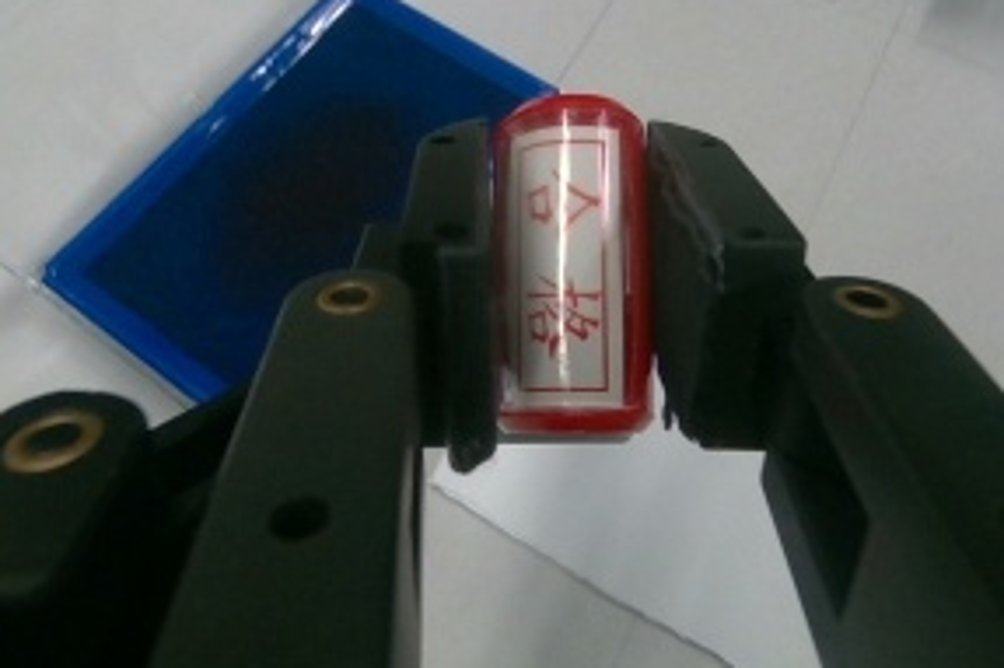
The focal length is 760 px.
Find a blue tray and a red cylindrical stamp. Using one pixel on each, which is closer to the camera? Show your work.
Blue tray: pixel (239, 215), depth ≈ 21.2 cm
Red cylindrical stamp: pixel (568, 145), depth ≈ 10.6 cm
Compare the depths: 10.6 < 21.2
Closer to the camera: red cylindrical stamp
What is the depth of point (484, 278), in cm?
8.5
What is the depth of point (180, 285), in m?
0.203
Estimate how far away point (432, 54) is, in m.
0.238
